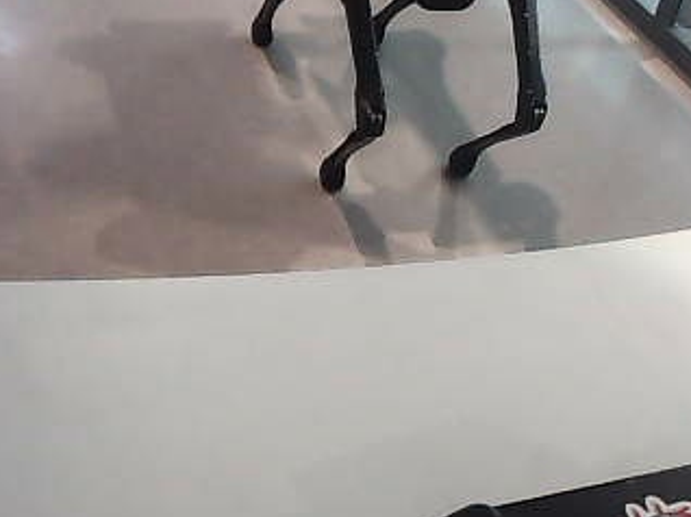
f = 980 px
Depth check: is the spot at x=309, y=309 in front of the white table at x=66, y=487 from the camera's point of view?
no

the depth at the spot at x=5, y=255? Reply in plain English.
In camera coordinates, the spot at x=5, y=255 has a depth of 55.6 in.

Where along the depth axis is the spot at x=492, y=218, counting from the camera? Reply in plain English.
The distance from the camera to the spot at x=492, y=218 is 63.7 in.

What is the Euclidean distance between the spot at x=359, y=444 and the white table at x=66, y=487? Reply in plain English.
A string stretched from the spot at x=359, y=444 to the white table at x=66, y=487 would measure 4.3 in.

